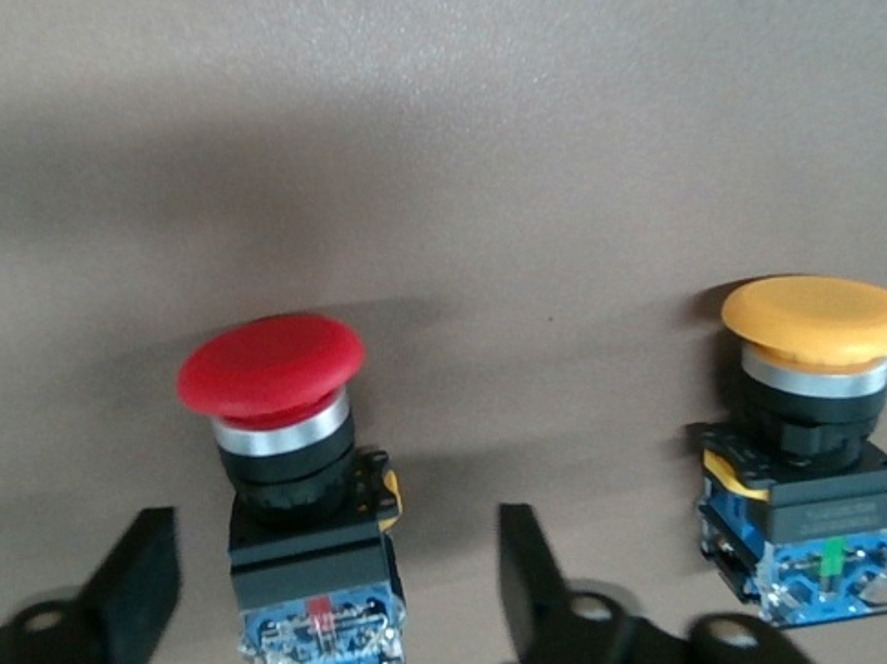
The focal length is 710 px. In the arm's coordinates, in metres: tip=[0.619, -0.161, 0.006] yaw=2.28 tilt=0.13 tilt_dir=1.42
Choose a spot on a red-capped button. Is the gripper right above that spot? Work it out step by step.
Red-capped button: pixel (282, 474)
Spot straight below the gripper: (336, 531)
Error right in the image: about -0.010 m
Error up in the image: about 0.025 m
Image right, in the arm's axes = (cos(yaw), sin(yaw)) = (cos(2.28), sin(2.28)) = (-0.651, 0.759)
Image up, in the arm's axes = (-sin(yaw), cos(yaw)) = (-0.759, -0.651)
Move = error right * image right + error up * image up = -0.010 * (-0.651, 0.759) + 0.025 * (-0.759, -0.651) = (-0.012, -0.024) m
New position = tip + move = (0.619, -0.161) + (-0.012, -0.024) = (0.607, -0.185) m
Length of the move = sqrt((-0.012)^2 + (-0.024)^2) = 0.027 m
Lined up (within 0.02 m)? 0.027 >= 0.02, so no
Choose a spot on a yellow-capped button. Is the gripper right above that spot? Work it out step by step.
Yellow-capped button: pixel (812, 425)
Spot straight below the gripper: (336, 531)
Error right in the image: about 0.101 m
Error up in the image: about 0.029 m
Image right, in the arm's axes = (cos(yaw), sin(yaw)) = (cos(2.28), sin(2.28)) = (-0.651, 0.759)
Image up, in the arm's axes = (-sin(yaw), cos(yaw)) = (-0.759, -0.651)
Move = error right * image right + error up * image up = 0.101 * (-0.651, 0.759) + 0.029 * (-0.759, -0.651) = (-0.088, 0.058) m
New position = tip + move = (0.619, -0.161) + (-0.088, 0.058) = (0.531, -0.103) m
Length of the move = sqrt((-0.088)^2 + 0.058^2) = 0.105 m
Lined up (within 0.02 m)? 0.105 >= 0.02, so no
